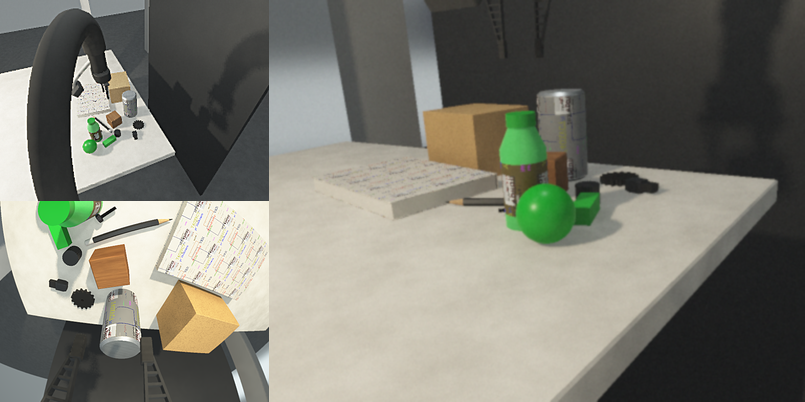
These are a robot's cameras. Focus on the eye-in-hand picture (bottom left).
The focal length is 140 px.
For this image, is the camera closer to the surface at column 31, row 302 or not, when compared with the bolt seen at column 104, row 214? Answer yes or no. no
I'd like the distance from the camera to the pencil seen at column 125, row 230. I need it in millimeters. 196 millimeters
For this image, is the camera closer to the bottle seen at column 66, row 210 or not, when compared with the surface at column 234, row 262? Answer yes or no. yes
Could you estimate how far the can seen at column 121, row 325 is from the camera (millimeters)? 203 millimeters
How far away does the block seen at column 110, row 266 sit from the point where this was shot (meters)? 0.192 meters
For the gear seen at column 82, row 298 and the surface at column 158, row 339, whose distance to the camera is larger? the surface at column 158, row 339
